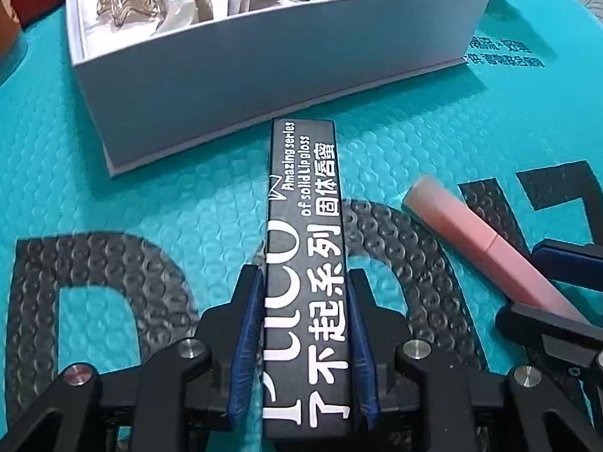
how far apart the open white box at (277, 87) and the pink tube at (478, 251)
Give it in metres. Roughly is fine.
The straight-line distance between the open white box at (277, 87) and the pink tube at (478, 251) is 0.11 metres.
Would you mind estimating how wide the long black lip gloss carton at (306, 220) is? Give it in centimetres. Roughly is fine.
The width across the long black lip gloss carton at (306, 220) works out to 2 centimetres.
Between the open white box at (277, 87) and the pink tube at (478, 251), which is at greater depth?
Between the open white box at (277, 87) and the pink tube at (478, 251), the one lying at greater depth is the open white box.
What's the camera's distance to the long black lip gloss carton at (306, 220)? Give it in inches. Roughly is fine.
Measured from the camera, the long black lip gloss carton at (306, 220) is 5 inches away.
